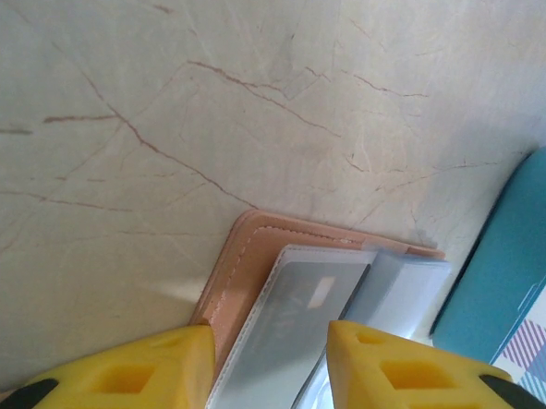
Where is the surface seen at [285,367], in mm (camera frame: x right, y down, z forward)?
(4, 56, 124)

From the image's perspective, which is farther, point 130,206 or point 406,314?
point 406,314

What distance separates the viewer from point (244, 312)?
9.7cm

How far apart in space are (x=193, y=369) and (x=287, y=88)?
6.2 centimetres

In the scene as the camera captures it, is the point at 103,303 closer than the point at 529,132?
Yes

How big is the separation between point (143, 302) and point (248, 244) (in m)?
0.03

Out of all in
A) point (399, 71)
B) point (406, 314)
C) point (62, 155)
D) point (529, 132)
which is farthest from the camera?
point (529, 132)

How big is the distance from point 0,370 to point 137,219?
3.4 cm

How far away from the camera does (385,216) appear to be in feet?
0.46

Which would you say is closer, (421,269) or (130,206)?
(130,206)

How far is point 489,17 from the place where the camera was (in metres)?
0.12

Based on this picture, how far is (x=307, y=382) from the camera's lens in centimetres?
14.3

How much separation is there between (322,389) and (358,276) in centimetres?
5.5

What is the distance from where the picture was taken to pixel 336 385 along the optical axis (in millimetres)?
79

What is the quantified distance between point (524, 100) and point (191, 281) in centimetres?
20.0

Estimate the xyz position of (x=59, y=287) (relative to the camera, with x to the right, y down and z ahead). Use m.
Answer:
(-0.037, 0.014, 0.061)

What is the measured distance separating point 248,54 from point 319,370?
0.12m

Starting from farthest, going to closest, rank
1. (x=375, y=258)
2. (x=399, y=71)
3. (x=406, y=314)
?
(x=406, y=314)
(x=375, y=258)
(x=399, y=71)

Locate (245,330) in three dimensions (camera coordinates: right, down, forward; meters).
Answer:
(-0.008, 0.035, 0.099)

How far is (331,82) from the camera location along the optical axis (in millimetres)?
85

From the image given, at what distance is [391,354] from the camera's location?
0.07m

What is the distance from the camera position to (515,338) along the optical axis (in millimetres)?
698

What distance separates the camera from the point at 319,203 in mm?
104
